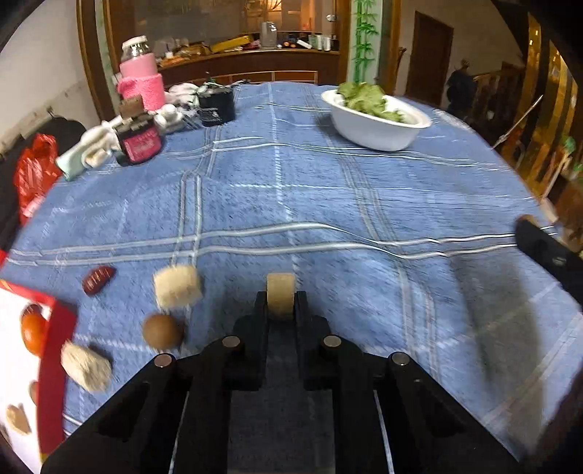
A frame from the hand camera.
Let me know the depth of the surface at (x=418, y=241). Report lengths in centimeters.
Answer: 15.9 cm.
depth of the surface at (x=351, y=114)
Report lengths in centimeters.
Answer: 21.3 cm.
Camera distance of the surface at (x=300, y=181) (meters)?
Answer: 0.202 m.
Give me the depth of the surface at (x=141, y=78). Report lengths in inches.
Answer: 9.9 in.
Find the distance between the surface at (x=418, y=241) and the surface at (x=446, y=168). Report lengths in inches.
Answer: 6.8 in.
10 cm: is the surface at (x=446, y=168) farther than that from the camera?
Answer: Yes.
